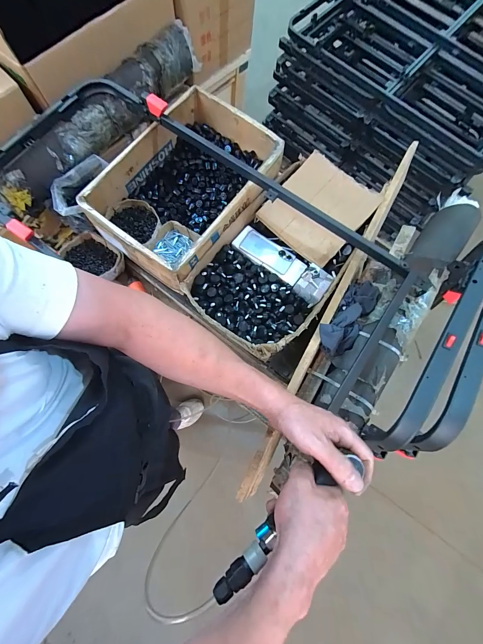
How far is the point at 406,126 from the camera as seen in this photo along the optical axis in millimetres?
1120

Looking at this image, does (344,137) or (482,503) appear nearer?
(344,137)

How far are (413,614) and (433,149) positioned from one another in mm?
2093

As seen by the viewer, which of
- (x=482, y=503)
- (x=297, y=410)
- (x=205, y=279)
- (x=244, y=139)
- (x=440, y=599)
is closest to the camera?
(x=297, y=410)

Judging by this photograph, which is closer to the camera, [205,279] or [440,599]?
[205,279]

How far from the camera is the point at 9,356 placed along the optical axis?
0.792 feet

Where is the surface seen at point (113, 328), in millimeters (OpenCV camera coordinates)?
(-163, 7, 332)

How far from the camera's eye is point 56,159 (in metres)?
0.740

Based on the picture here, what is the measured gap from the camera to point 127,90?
747 millimetres

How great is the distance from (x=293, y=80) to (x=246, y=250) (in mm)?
1087

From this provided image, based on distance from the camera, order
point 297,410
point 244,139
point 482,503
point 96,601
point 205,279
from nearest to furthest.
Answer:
1. point 297,410
2. point 205,279
3. point 244,139
4. point 96,601
5. point 482,503

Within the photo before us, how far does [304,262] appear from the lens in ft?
2.654

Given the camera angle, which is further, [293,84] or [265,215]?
[293,84]

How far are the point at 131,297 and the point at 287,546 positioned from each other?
33.2 cm

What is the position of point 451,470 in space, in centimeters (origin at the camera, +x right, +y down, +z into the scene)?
(129.5, 92.2, 169.6)

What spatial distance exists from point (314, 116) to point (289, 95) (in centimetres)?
16.2

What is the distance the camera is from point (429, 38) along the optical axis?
4.146 feet

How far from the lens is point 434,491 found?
5.526 feet

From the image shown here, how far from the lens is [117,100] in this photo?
766 millimetres

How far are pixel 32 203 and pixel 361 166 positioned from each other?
143.1 centimetres

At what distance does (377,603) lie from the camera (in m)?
1.289

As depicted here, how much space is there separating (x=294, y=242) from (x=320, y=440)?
1.957 feet

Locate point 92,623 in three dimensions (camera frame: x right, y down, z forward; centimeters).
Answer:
(-66.2, 132.9, 114.4)
